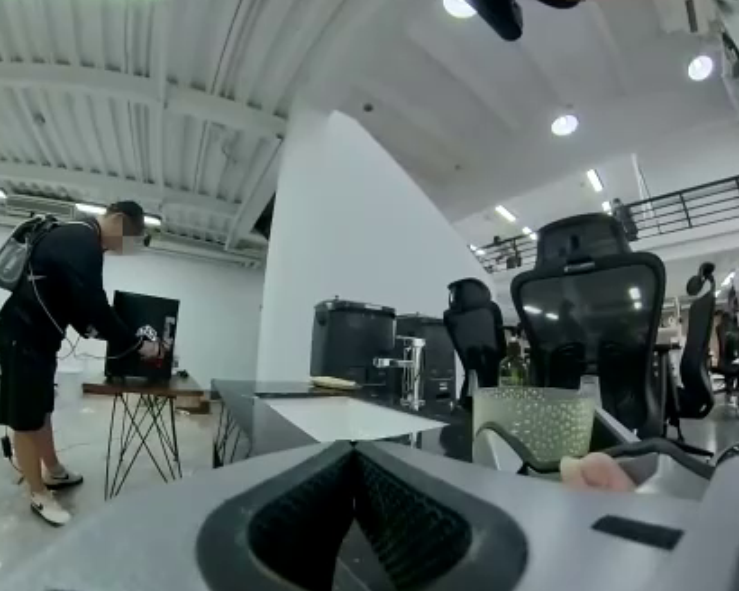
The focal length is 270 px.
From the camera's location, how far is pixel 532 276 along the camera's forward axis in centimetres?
91.6

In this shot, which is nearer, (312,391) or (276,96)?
(312,391)

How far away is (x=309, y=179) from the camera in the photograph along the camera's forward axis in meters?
1.755

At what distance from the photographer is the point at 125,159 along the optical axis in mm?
2229

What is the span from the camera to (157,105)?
1.520m

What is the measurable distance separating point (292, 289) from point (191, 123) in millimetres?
2067

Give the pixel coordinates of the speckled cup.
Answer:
(532, 424)

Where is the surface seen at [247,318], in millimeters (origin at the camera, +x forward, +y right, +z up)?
(4172, -1986, -360)

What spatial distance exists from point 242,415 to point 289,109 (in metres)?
2.527

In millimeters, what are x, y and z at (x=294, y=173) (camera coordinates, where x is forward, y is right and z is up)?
(1697, -489, 819)

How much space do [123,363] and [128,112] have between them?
2.278 m

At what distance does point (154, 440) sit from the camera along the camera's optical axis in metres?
1.767

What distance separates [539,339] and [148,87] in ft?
9.720

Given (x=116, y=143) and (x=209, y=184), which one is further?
(x=209, y=184)

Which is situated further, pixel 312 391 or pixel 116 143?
pixel 116 143

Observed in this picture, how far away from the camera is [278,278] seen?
150.7 centimetres

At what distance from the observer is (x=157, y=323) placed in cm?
130.7

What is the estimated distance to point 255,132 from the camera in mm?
2038
